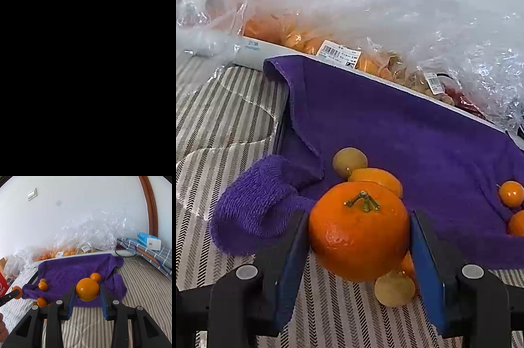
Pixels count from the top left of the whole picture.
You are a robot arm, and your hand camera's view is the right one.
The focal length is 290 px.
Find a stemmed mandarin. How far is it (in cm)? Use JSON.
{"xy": [358, 229], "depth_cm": 10.3}
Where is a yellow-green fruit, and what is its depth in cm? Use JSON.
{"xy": [349, 161], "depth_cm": 22.6}
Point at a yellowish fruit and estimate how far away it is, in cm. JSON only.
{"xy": [395, 290], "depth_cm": 15.7}
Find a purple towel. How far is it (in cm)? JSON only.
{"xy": [410, 137], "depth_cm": 33.3}
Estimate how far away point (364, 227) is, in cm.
10.3
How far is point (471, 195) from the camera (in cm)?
29.3
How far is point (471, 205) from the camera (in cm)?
27.9
